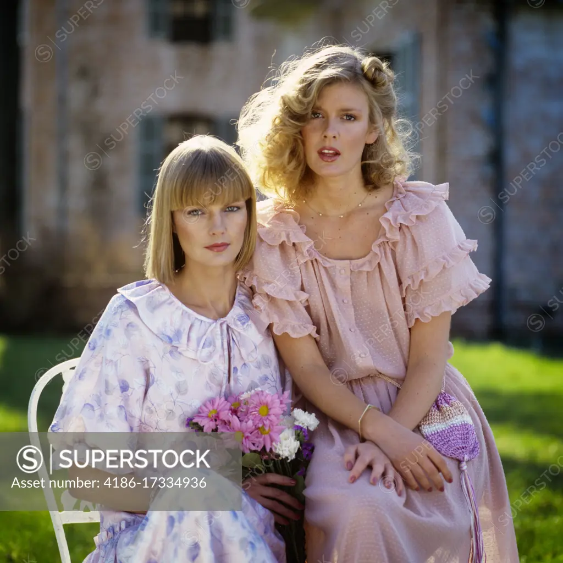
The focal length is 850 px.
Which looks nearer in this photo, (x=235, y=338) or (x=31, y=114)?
(x=235, y=338)

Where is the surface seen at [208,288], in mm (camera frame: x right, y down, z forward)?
(-263, 25, 3086)

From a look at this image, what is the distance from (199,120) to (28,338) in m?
4.30

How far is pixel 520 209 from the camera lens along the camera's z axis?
37.8ft

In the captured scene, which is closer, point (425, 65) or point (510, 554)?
point (510, 554)

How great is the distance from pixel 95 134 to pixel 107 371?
1062cm

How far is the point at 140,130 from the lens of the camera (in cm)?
1297

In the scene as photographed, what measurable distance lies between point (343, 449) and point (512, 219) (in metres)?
9.19

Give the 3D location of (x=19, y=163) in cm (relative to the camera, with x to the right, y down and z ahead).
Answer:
(-412, -186, 1344)

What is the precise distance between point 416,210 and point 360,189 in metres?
0.27

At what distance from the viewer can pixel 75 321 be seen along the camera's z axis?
12.4 m

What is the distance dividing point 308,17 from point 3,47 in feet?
16.1

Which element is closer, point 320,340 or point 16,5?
point 320,340

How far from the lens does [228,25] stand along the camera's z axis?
13211 mm

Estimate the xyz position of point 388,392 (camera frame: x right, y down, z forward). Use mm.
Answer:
(398, 412, 3180)

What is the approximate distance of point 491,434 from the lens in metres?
3.29

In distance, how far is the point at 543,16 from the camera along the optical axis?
37.8 feet

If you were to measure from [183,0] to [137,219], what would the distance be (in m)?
3.45

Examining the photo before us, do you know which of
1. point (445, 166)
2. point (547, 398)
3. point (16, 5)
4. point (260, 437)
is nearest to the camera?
point (260, 437)

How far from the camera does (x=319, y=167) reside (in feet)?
10.6

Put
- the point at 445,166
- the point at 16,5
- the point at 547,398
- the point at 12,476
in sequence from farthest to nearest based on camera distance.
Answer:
the point at 16,5 → the point at 445,166 → the point at 547,398 → the point at 12,476

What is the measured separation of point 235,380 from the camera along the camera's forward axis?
2.96m

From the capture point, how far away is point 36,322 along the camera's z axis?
12211 millimetres
